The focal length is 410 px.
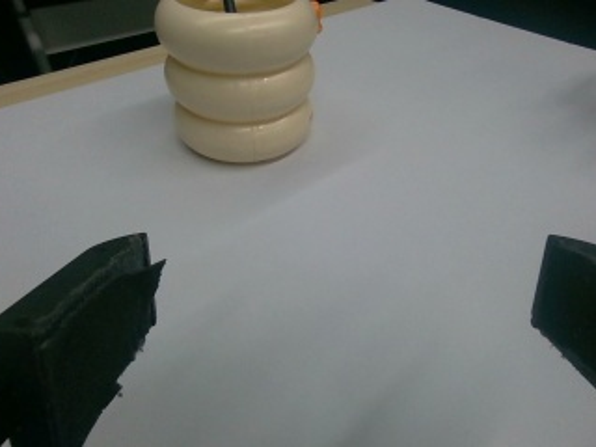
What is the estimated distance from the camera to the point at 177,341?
19.4 centimetres

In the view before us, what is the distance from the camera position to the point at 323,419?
17.1cm

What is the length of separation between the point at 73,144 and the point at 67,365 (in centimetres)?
28.9

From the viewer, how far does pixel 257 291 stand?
0.216m

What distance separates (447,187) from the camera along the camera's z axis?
0.934 ft

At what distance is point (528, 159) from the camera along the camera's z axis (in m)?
0.314

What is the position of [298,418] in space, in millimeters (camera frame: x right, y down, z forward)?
(0, 83, 171)

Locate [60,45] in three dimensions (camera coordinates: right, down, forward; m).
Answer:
(-0.902, -0.676, 1.546)

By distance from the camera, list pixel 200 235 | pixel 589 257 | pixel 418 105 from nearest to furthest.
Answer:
pixel 589 257 < pixel 200 235 < pixel 418 105

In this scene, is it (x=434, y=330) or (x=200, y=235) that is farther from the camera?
(x=200, y=235)

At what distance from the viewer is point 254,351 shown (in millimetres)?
192

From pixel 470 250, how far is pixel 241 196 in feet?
0.488

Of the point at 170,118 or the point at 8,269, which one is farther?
the point at 170,118

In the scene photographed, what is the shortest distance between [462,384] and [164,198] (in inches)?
8.02

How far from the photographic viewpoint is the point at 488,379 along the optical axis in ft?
0.608

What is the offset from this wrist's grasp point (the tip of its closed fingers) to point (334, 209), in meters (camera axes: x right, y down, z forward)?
(0.012, -0.017, 0.151)

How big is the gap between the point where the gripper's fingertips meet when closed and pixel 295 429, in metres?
0.096

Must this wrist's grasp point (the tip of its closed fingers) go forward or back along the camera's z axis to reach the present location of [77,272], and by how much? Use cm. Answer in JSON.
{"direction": "back", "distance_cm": 4.3}

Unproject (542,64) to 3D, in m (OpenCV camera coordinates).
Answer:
(0.278, -0.180, 0.448)

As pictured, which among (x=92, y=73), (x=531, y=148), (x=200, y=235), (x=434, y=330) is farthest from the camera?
(x=92, y=73)

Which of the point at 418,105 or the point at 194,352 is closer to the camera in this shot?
the point at 194,352

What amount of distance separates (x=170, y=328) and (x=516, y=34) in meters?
0.551

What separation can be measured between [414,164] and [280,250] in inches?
5.20

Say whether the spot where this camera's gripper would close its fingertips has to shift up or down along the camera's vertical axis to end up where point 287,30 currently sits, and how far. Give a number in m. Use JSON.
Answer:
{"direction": "up", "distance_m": 0.121}

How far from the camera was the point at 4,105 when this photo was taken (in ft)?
1.273

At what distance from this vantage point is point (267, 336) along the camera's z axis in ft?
0.647

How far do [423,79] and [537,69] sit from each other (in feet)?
0.458
